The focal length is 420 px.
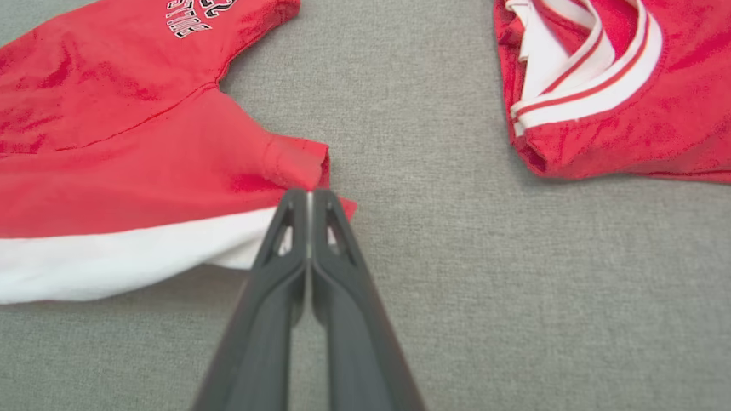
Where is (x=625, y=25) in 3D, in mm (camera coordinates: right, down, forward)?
(149, -104, 249)

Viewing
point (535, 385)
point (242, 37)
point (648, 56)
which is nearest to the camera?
point (535, 385)

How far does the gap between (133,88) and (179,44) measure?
0.159 feet

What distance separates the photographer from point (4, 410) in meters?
0.23

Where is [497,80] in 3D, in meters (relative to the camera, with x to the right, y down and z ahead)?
(0.081, -0.078, 0.266)

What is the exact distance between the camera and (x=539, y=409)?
0.20m

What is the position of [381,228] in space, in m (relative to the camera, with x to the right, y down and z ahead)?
(0.008, 0.012, 0.236)

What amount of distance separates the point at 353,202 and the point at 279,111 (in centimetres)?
9.2

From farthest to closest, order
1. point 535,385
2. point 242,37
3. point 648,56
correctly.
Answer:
point 242,37 → point 648,56 → point 535,385

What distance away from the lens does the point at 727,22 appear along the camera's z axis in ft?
0.77

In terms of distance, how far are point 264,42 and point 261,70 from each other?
2.8cm

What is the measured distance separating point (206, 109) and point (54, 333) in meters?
0.17

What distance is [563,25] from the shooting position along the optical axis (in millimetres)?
242

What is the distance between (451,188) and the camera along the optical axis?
0.24 metres

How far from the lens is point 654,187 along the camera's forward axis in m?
0.23

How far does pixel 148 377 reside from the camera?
22.3 cm

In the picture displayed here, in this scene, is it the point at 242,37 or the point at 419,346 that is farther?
the point at 242,37

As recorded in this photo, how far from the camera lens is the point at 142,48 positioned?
0.29 metres

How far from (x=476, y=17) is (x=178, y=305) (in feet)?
0.88

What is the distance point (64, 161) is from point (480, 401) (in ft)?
0.88

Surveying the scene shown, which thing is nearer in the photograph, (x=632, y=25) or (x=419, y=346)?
(x=419, y=346)

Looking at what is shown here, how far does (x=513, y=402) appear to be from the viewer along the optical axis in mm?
205

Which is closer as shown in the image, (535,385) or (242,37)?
(535,385)
